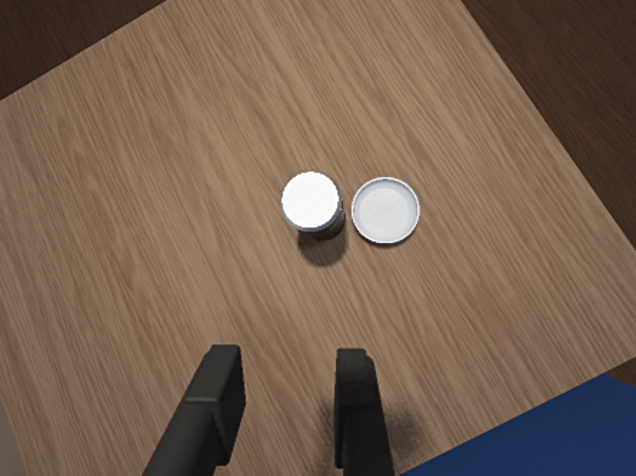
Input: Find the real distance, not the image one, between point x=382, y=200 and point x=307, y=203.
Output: 14.8cm
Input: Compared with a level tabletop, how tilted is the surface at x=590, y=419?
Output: 90°
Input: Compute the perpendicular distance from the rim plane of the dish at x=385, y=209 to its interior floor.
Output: 1.6cm
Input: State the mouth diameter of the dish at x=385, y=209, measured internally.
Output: 8.6cm
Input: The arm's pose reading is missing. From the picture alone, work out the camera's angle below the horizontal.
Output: 81°
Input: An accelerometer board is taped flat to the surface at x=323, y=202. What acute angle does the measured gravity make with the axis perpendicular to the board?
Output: 0°
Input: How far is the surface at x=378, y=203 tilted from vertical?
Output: 90°
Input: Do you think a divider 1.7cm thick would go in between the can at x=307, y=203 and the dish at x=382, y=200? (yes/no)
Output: No
